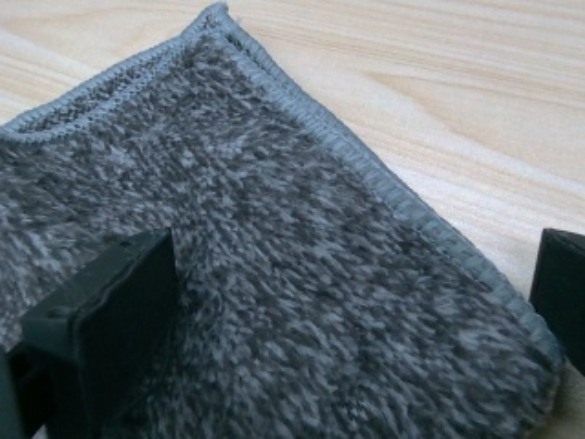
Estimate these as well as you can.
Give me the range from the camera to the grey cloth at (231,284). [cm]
Its depth is about 8.6 centimeters.
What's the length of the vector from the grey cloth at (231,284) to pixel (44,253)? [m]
Best guess: 0.040 meters.
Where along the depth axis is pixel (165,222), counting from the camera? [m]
I'd estimate 0.096 meters.
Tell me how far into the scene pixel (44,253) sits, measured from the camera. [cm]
Approximately 8.7 centimeters.
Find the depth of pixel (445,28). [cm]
It's 14.8 centimeters away.
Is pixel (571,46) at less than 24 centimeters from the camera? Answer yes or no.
Yes.
